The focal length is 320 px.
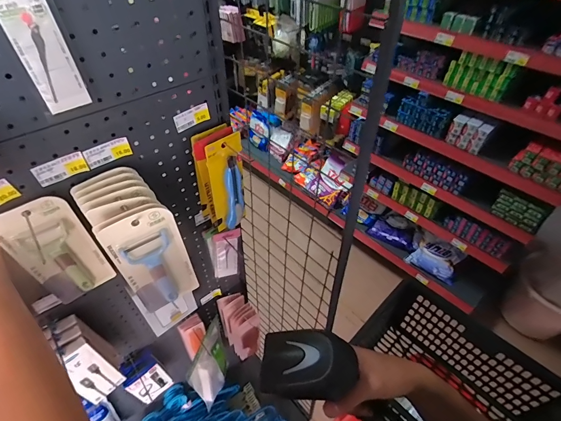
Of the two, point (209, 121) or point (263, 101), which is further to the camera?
point (263, 101)

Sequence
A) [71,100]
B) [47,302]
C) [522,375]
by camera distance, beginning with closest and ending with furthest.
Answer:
[71,100]
[47,302]
[522,375]

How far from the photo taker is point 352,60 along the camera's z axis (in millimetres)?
1704

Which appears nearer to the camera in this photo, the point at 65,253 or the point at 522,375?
the point at 65,253

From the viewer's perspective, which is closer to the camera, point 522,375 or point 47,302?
point 47,302

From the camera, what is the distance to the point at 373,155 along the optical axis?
1507mm

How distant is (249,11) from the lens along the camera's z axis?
2066mm

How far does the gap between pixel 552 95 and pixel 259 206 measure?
0.954m

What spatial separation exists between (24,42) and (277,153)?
6.677 ft

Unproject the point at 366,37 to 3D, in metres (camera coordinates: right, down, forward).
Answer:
(0.425, -0.857, 1.560)

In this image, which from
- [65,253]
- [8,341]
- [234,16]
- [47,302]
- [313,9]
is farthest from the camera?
[234,16]

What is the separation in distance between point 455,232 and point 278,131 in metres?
1.384

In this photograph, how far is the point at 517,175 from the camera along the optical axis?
1.076m

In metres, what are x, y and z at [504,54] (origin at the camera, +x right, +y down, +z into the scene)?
(0.714, -0.495, 1.004)

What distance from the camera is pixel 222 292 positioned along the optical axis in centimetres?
89.8

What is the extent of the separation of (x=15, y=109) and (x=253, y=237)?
0.485 metres

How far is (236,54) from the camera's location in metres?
2.178

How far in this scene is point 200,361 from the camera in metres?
0.830

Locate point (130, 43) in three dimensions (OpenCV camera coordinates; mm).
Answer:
(-189, -210, 398)

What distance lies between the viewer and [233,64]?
7.399 feet

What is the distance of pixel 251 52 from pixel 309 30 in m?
0.728

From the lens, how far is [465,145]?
1177 mm

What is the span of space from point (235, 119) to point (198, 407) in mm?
1949
